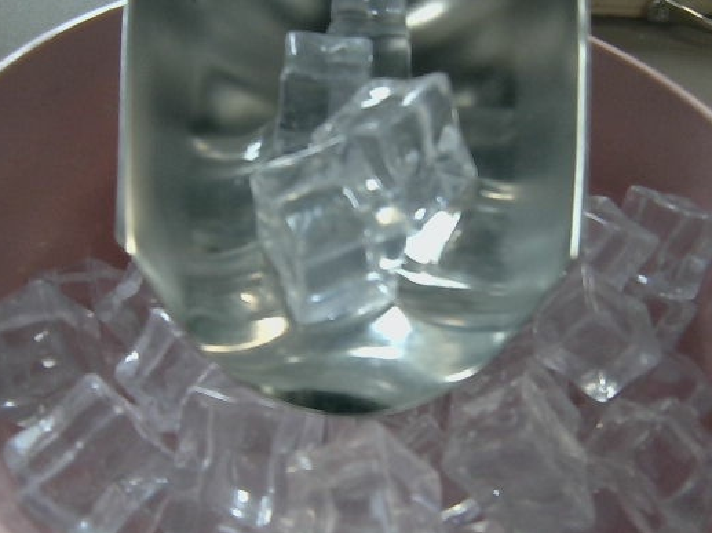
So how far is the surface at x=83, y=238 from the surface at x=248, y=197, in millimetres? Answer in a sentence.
The actual distance between the surface at x=83, y=238 and the surface at x=248, y=197 is close to 66 millimetres.
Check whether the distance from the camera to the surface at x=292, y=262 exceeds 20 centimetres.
no
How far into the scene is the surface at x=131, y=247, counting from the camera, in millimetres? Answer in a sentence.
From where the picture was taken, the surface at x=131, y=247 is about 156 millimetres away.
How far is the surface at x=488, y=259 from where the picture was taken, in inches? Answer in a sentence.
The depth of the surface at x=488, y=259 is 6.4 inches.
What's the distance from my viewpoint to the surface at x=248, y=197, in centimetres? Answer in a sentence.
The distance between the lens and the surface at x=248, y=197 is 16.6 centimetres.
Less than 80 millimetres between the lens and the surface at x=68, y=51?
no
